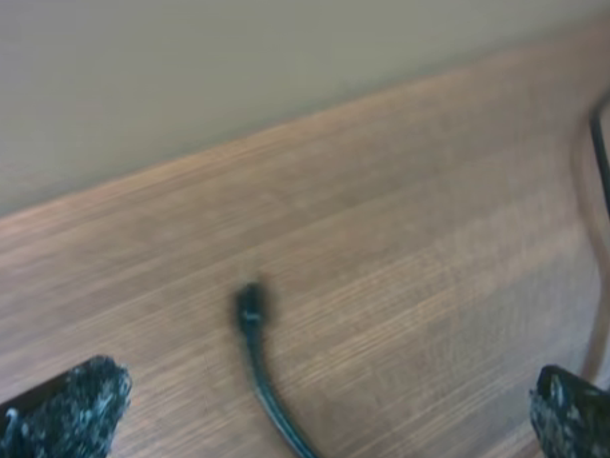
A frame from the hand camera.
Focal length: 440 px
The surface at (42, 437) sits 73 mm from the camera.
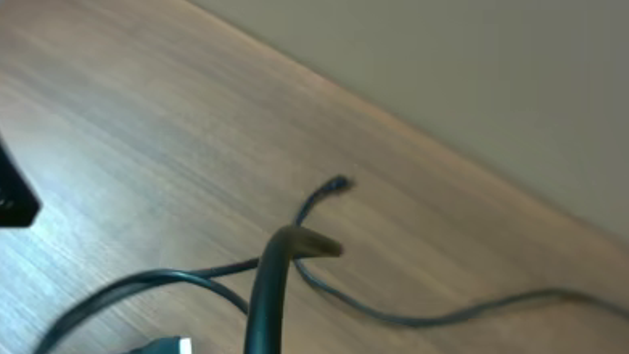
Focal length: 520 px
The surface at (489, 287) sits 526 mm from the camera.
